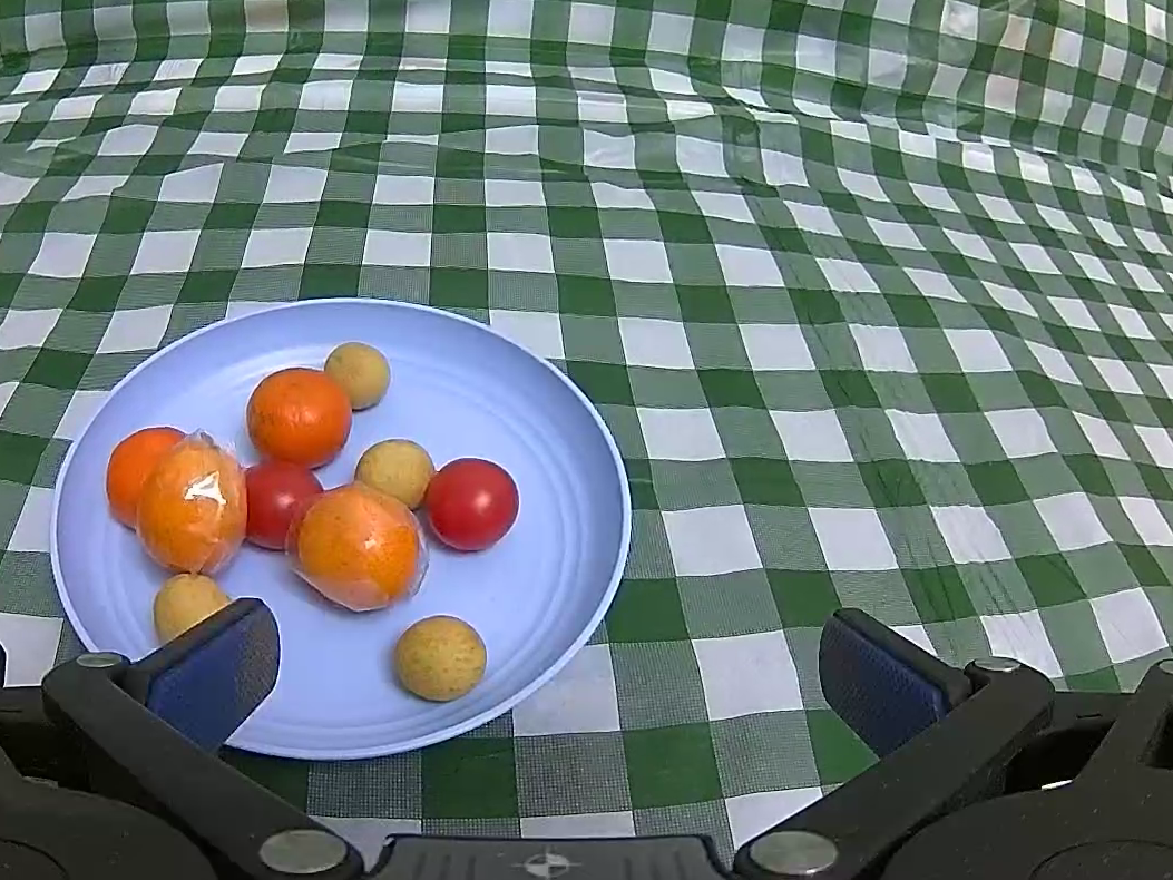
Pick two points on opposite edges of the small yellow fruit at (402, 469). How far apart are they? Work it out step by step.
Real size: about 2.5 cm
Opposite edges: (366, 451), (428, 483)
Size in pixels = sqrt((428 - 366)^2 + (483 - 451)^2) = 70 px
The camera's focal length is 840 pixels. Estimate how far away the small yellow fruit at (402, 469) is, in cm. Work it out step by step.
Distance from the camera = focal length * real size / size in pixels = 840 * 2.5 / 70 = 30.0 cm
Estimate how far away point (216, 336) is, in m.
0.323
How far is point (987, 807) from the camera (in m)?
0.058
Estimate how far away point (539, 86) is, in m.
0.552
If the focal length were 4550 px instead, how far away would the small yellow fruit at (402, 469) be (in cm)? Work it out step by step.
Distance from the camera = focal length * real size / size in pixels = 4550 * 2.5 / 70 = 162.5 cm
